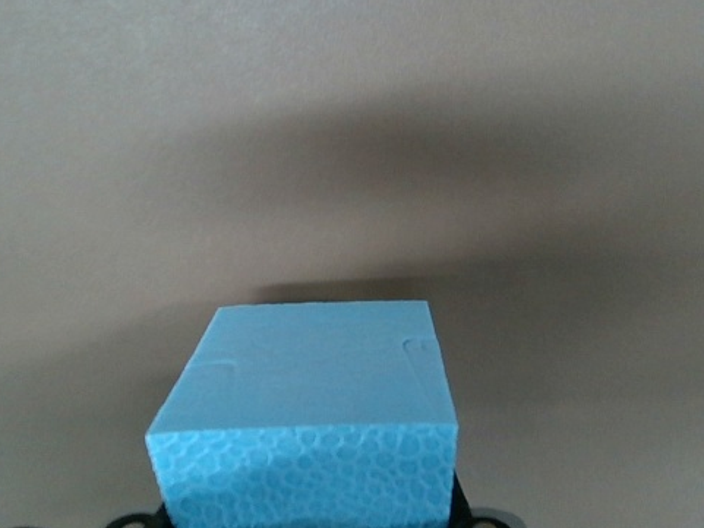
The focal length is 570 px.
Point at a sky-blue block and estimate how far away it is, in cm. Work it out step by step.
Pixel: (302, 438)
Opposite edges: (150, 453), (454, 453)
Size in the image = 454 - 150 = 304 px
Real size ≈ 5.7 cm
Distance = focal length × real size / size in the image = 570 × 5.7 / 304 = 10.7 cm
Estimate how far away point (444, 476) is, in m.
0.11
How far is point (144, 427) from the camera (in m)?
0.21
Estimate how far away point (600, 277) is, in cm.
19.6
